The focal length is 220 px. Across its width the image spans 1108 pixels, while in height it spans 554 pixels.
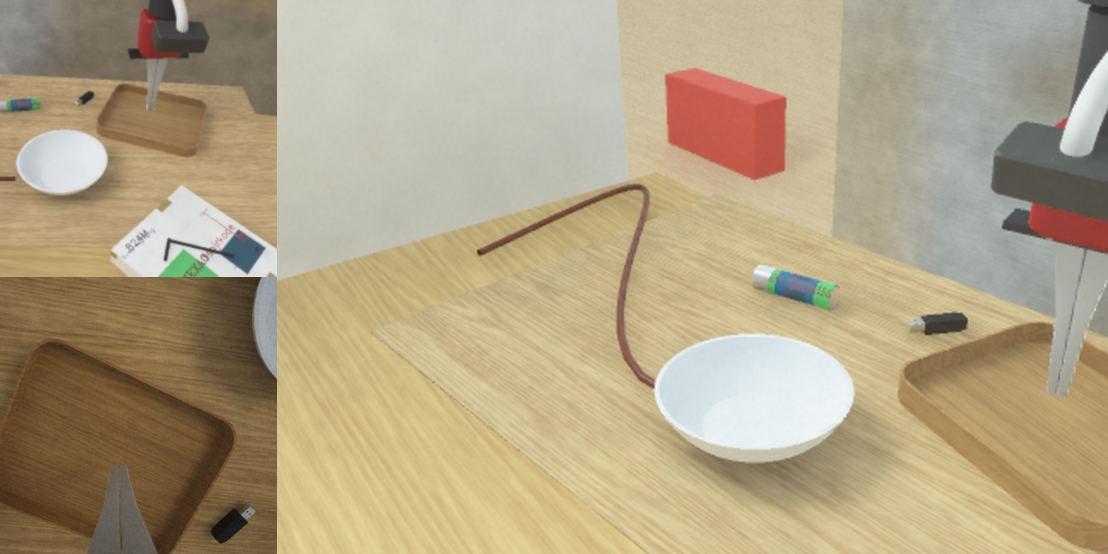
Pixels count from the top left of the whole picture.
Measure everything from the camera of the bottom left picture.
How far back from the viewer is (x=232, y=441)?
18.4 cm

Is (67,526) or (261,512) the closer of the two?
(67,526)

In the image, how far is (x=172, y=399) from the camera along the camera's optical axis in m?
0.19

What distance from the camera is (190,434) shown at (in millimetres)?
194

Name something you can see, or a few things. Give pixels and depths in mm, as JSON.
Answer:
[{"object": "plug", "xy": [231, 523], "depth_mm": 207}, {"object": "tray", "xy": [98, 430], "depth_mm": 184}]

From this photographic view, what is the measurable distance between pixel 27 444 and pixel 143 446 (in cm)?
10.0

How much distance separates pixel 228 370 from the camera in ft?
0.62

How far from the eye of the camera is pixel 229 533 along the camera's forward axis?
0.685ft

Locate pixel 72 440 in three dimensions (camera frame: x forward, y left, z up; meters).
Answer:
(0.183, 0.057, -0.021)

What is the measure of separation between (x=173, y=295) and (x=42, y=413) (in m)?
0.14

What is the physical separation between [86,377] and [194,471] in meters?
0.13

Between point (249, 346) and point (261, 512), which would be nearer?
point (249, 346)

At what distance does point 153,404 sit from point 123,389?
2.9 cm

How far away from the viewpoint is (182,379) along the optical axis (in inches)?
7.36

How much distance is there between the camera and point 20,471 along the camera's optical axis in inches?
7.21

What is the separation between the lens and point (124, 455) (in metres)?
0.19

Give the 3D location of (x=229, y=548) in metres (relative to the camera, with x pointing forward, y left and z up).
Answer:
(0.226, -0.091, -0.132)
